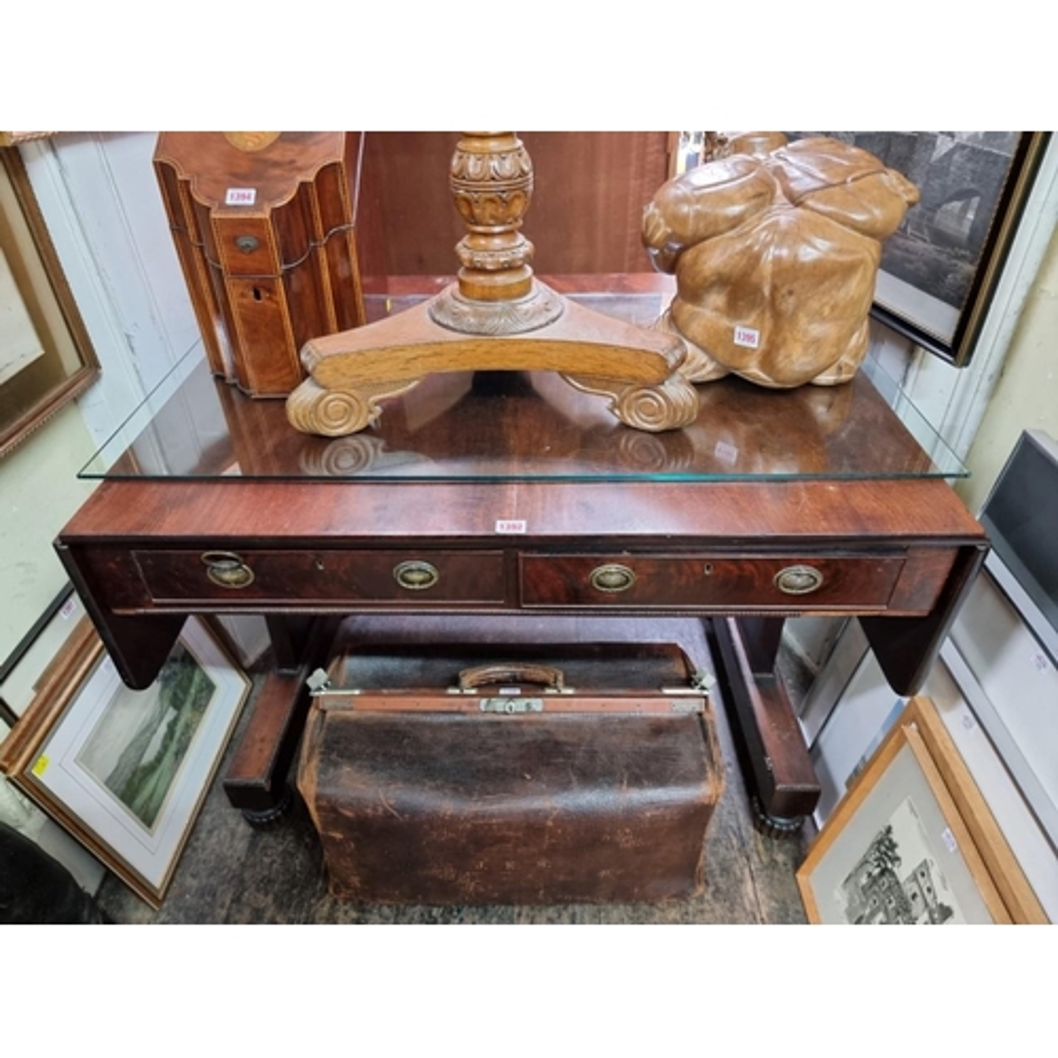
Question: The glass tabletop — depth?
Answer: 108.2 cm

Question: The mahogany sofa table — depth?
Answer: 96.5 cm

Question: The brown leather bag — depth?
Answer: 120.6 cm

